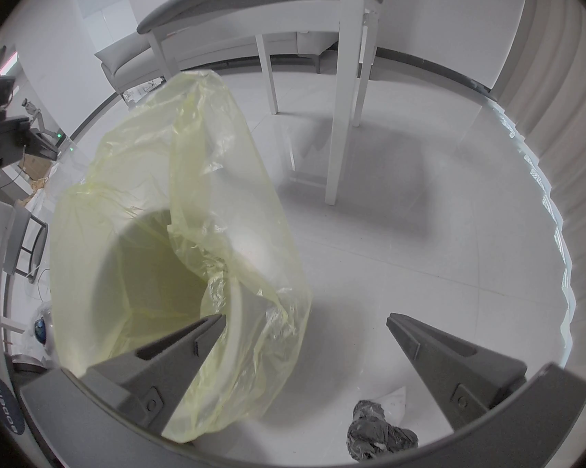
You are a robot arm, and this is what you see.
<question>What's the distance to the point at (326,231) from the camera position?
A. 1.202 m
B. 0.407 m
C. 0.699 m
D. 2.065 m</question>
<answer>B</answer>
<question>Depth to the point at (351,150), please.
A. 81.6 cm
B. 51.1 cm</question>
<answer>B</answer>
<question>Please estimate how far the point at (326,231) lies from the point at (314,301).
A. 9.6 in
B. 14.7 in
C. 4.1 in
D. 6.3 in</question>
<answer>D</answer>
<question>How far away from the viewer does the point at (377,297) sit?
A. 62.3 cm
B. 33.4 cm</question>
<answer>B</answer>
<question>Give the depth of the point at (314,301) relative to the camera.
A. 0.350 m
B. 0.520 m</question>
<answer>A</answer>
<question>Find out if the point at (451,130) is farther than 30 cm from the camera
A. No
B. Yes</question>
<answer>B</answer>
